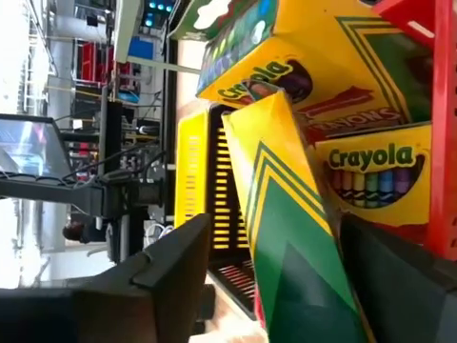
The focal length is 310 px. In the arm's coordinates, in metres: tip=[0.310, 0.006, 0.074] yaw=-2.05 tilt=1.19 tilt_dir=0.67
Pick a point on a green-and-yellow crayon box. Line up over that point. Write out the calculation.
Green-and-yellow crayon box: pixel (289, 219)
Going straight down, the gripper lands at: (392, 219)
Offset right in the image ≈ 0.017 m, ignoring height (the point only appears left of the landing spot because of the viewpoint)
Offset up in the image ≈ 0.004 m
Image right, in the arm's axes = (cos(yaw), sin(yaw)) = (cos(-2.05), sin(-2.05)) = (-0.461, -0.887)
Image up, in the arm's axes = (-sin(yaw), cos(yaw)) = (0.887, -0.461)
Move = offset right · image right + offset up · image up = 0.017 · (-0.461, -0.887) + 0.004 · (0.887, -0.461) = (-0.004, -0.017) m
Target = tip + move = (0.310, 0.006) + (-0.004, -0.017) = (0.306, -0.011) m
Distance to move = √((-0.004)² + (-0.017)²) = 0.017 m
Lined up before moving (within 0.02 m)? 0.017 < 0.02, so yes
